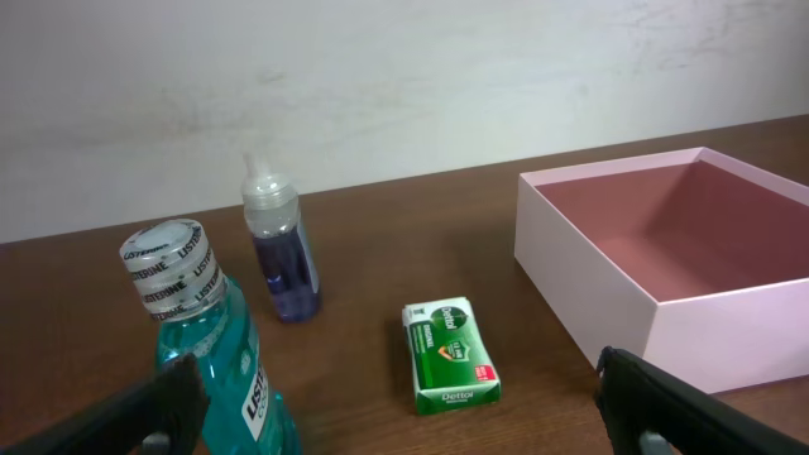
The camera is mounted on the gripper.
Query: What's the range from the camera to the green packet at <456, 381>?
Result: 26.8cm from the camera.
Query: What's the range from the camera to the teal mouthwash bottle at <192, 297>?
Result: 16.4cm from the camera.
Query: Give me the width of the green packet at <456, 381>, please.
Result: The green packet at <456, 381>: about 5.0cm.
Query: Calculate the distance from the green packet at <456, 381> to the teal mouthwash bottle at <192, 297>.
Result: Straight line: 17.3cm.
